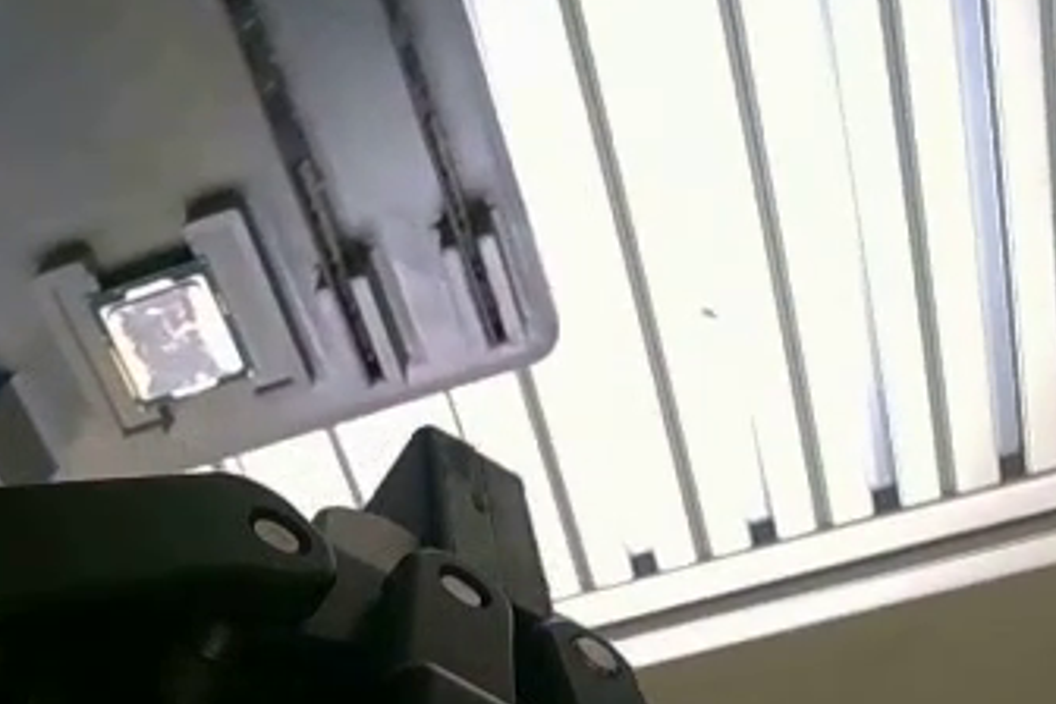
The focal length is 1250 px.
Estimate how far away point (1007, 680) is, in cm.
138.6
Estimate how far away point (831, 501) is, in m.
0.399
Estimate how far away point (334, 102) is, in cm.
33.0
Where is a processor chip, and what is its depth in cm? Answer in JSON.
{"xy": [171, 334], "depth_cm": 35.4}
